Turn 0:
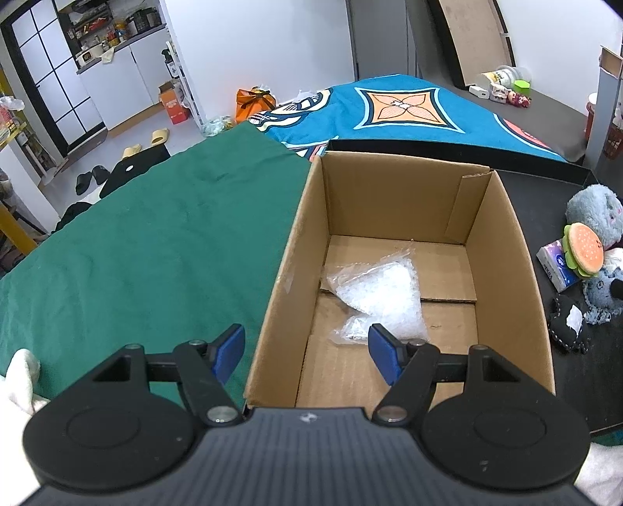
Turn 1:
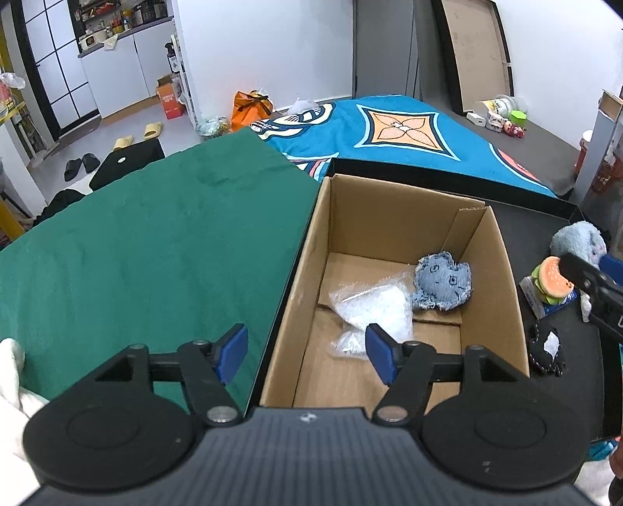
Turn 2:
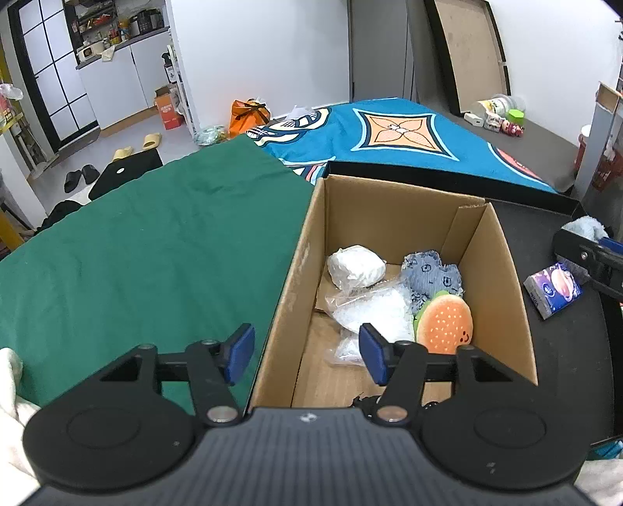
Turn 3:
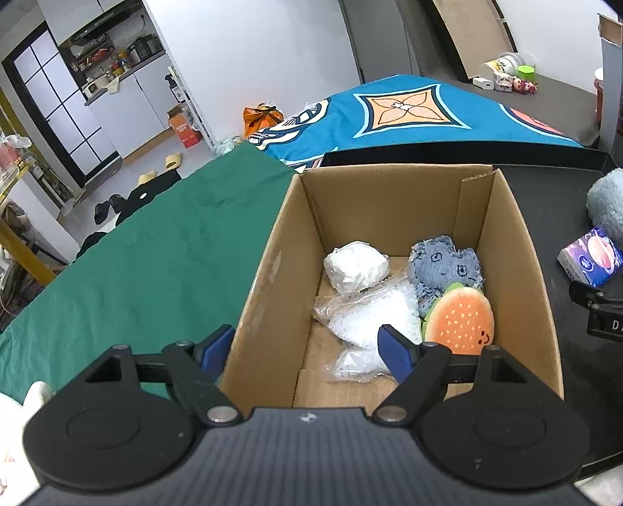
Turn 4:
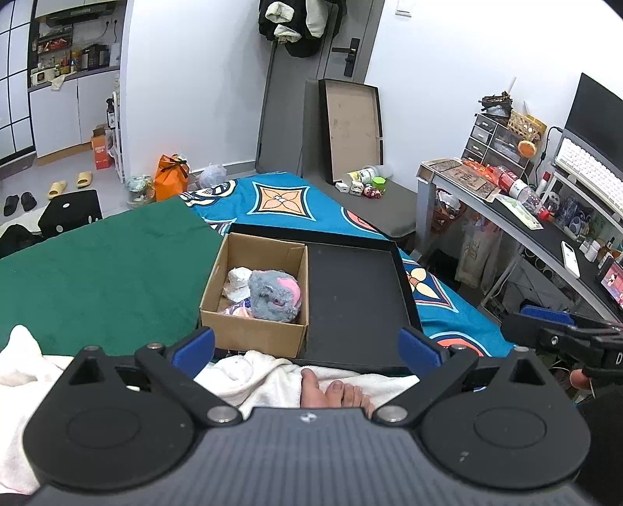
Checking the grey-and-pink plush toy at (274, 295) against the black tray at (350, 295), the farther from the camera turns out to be the black tray.
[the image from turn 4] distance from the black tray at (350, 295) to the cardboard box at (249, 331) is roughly twenty-seven centimetres
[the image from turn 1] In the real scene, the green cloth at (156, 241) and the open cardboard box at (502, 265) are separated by thirty-nine centimetres, point to point.
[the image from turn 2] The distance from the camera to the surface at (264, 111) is one hundred twenty centimetres.
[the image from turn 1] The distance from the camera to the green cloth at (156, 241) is thirty-six centimetres.
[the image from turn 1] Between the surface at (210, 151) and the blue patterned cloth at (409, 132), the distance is thirty-seven centimetres.
